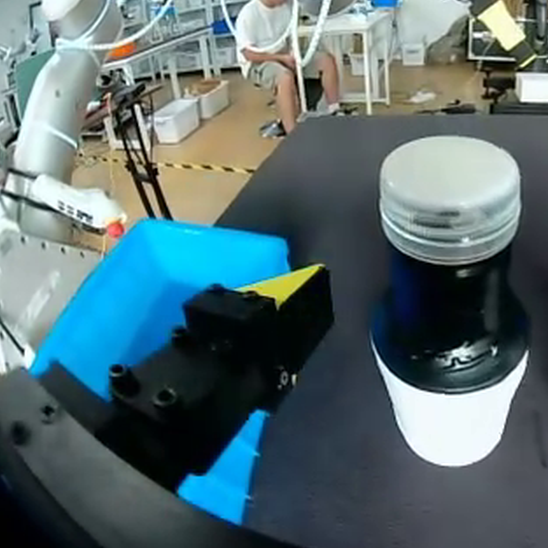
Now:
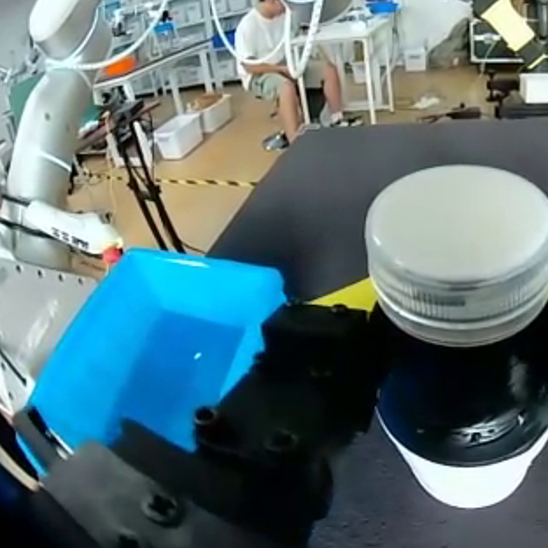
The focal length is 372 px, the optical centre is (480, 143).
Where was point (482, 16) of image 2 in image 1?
[479, 17]
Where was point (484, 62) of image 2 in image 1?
[481, 59]
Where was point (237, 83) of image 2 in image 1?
[235, 70]
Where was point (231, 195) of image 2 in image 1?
[227, 181]
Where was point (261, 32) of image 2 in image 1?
[262, 21]
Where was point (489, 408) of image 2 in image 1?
[466, 335]
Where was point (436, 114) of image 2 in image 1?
[432, 109]
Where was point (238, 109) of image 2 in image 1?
[236, 96]
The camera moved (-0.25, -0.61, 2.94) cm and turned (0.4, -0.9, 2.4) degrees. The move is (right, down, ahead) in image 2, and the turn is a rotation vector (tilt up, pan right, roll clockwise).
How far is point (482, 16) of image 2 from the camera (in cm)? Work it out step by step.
Same point in image 1: (479, 17)
Lens distortion: too large to triangulate
Estimated depth ≈ 27.8 cm
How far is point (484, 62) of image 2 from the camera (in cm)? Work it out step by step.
Same point in image 1: (481, 59)
Lens distortion: small
With the camera's turn undone = (481, 59) rotated by (-0.4, 0.9, -2.4) degrees = (483, 62)
Shift in x = 483 − 484 = -1 px, too small to triangulate
Estimated depth ≈ 360.2 cm
